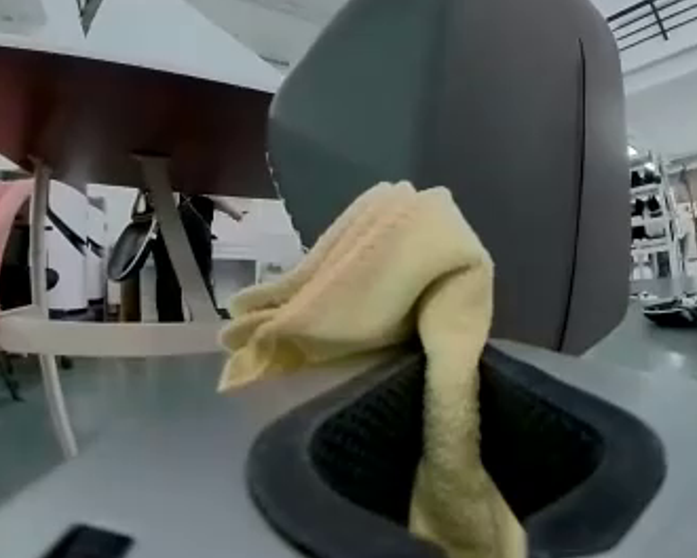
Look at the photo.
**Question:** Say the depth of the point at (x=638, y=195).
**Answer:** The depth is 3.07 m.

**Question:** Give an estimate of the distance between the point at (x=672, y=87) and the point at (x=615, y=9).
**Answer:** Just about 1.73 m.

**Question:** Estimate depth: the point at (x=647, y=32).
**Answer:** Its depth is about 2.19 m.

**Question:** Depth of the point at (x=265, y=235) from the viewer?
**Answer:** The depth is 3.68 m.

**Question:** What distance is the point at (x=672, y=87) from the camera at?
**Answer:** Looks like 2.19 m.

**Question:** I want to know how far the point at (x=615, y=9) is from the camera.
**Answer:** Maybe 2.52 m.

